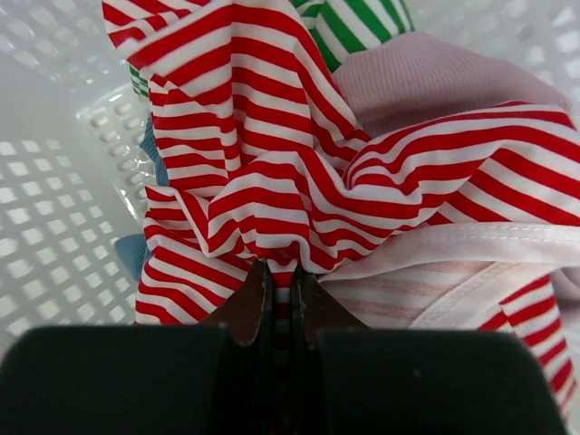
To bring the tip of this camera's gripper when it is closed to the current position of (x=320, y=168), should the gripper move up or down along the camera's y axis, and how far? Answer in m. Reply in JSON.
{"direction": "up", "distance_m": 0.038}

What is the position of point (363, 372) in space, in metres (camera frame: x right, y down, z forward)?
(0.007, 0.016, 0.036)

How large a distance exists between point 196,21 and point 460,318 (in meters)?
0.14

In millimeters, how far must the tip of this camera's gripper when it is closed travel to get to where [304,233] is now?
36

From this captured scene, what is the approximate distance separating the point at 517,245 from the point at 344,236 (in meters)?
0.06

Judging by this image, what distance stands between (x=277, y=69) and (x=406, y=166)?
0.188 feet

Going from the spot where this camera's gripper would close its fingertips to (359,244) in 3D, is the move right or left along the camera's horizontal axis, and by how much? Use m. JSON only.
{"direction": "right", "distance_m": 0.026}

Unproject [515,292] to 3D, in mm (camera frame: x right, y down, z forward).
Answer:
(79, 25, 124)

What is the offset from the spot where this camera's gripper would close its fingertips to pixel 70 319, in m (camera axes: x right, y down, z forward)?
(-0.095, 0.024, 0.005)

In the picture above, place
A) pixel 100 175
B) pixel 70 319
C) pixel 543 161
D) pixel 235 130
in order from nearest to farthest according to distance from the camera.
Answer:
pixel 543 161, pixel 235 130, pixel 70 319, pixel 100 175

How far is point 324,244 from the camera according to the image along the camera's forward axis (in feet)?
0.42

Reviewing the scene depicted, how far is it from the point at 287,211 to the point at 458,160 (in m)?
0.06

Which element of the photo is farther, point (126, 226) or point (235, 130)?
point (126, 226)

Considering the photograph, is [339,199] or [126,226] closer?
[339,199]

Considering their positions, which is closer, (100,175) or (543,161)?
(543,161)

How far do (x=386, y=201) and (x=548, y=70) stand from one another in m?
0.09

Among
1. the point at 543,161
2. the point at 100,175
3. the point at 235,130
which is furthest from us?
the point at 100,175

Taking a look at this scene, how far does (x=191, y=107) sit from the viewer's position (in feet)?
0.44

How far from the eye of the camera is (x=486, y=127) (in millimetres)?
114

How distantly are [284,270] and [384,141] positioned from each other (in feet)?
0.20

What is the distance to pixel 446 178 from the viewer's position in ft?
0.38

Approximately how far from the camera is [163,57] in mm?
118

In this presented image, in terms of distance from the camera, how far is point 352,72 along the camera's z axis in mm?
140

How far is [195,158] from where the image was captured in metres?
0.14

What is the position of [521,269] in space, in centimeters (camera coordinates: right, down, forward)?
(7.8, 1.7, 11.9)

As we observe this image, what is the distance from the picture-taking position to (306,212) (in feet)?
0.41

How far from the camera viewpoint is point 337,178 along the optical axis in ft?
0.42
